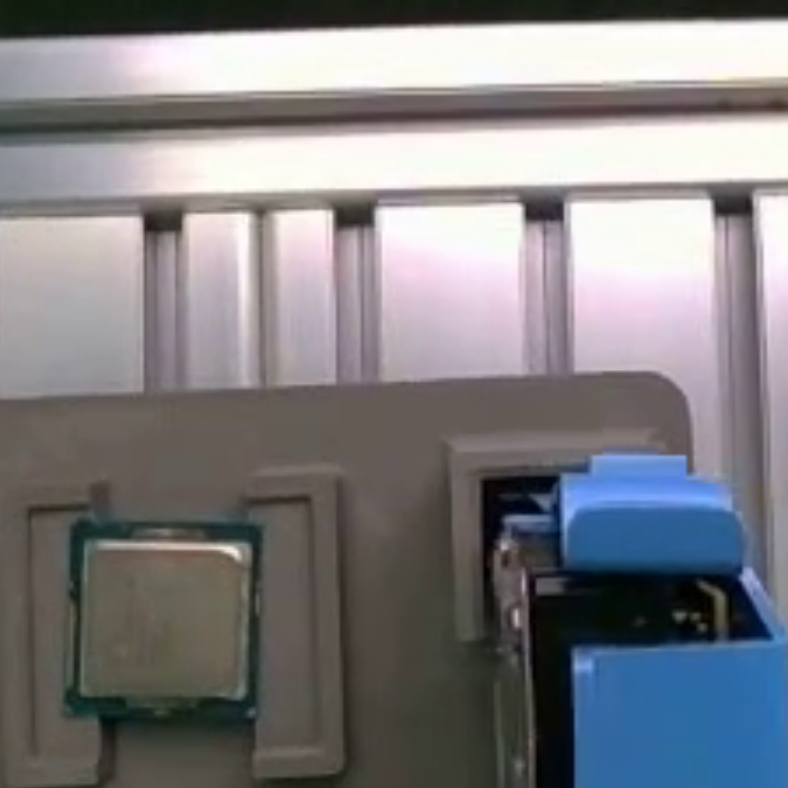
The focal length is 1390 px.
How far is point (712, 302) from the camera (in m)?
0.29
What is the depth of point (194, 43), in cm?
29.1
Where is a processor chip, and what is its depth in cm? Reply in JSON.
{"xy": [162, 590], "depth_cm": 26.3}
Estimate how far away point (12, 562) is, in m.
0.27
